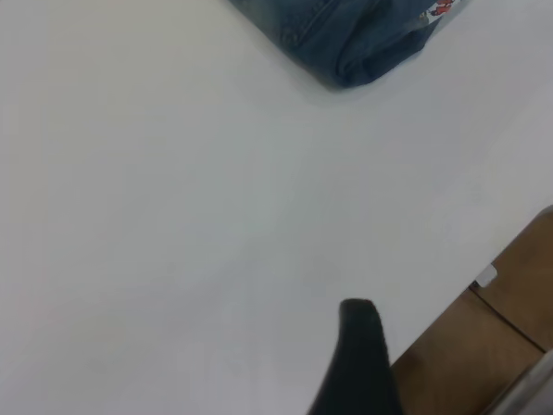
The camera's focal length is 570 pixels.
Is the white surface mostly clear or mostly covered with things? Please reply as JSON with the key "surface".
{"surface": "mostly clear"}
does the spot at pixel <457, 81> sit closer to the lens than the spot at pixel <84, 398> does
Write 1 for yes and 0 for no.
0
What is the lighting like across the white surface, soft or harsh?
Soft and fairly dim
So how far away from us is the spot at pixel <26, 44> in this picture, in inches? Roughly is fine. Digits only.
25
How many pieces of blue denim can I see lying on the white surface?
There is one piece of blue denim on the white surface.
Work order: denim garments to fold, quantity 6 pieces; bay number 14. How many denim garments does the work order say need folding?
The work order says 6 pieces need folding.
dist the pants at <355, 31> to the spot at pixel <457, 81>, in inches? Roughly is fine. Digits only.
5
